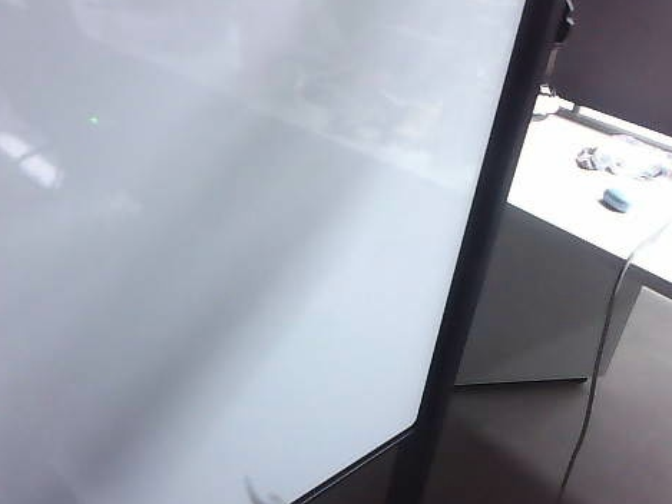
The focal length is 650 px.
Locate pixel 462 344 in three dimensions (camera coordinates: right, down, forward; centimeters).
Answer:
(13.2, 9.7, 67.3)

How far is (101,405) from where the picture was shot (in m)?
0.38

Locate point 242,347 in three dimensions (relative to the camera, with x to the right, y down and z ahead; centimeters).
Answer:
(-6.4, 6.6, 44.6)

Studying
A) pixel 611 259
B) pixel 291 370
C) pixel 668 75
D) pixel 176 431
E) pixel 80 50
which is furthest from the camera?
pixel 668 75

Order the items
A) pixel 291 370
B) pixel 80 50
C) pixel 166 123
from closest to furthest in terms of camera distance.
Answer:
pixel 80 50 < pixel 166 123 < pixel 291 370

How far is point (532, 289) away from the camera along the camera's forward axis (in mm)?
1683

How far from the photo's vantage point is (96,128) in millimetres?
311

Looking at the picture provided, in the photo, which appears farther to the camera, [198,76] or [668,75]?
[668,75]

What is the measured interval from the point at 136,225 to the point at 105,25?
10.0cm

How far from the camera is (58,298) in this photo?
0.33 m

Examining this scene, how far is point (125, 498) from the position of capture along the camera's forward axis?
0.43 metres

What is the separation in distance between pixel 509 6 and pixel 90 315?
37.3cm

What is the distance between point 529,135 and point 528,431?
2.633 feet

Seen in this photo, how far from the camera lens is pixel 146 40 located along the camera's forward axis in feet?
1.02

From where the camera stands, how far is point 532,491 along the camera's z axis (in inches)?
61.26

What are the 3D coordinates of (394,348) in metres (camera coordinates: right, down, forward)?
(0.055, 0.090, 0.598)

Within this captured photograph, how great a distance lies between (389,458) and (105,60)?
4.762ft

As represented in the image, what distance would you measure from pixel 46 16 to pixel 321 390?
355mm

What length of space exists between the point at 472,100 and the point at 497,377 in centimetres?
144.7

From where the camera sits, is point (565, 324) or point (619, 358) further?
point (619, 358)

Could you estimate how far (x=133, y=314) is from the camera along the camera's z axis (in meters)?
0.37

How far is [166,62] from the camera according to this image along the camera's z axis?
0.32 m
